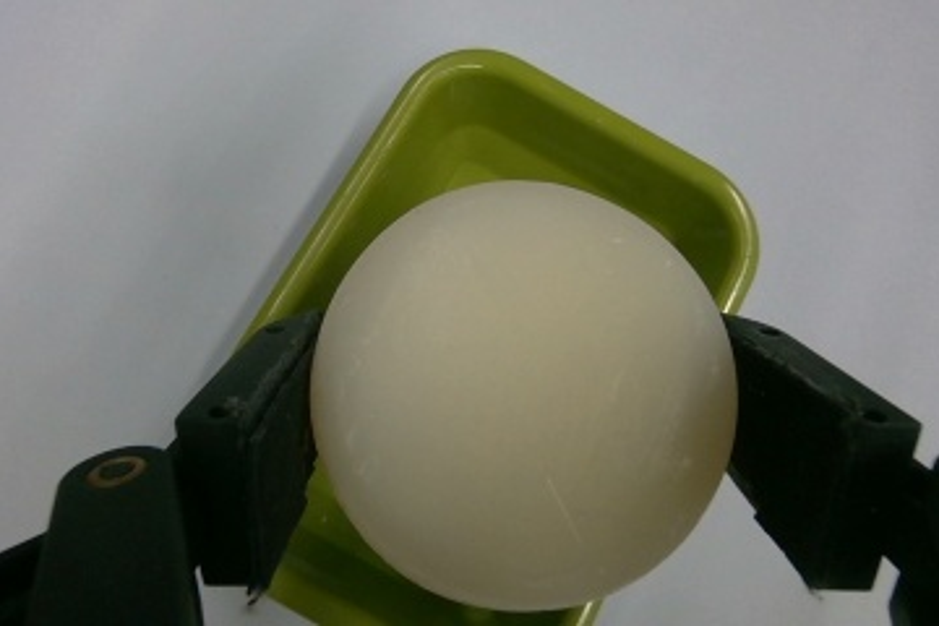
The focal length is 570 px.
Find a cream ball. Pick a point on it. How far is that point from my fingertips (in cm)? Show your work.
Where the fingertips would meet: at (512, 350), depth ≈ 11.4 cm
Cream ball: at (522, 384), depth ≈ 7.6 cm
Forward = object depth - fingertip depth = 7.6 - 11.4 = -3.8 cm
Right of the fingertips ≈ -0.2 cm
Down from the fingertips ≈ 0.2 cm
Distance = √(forward² + right² + down²) = √((-3.8)² + (-0.2)² + 0.2²) = 3.8 cm
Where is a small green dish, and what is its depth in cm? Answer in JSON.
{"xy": [486, 121], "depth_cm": 14.9}
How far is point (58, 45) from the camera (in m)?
0.16
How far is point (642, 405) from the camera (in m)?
0.08
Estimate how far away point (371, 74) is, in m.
0.17
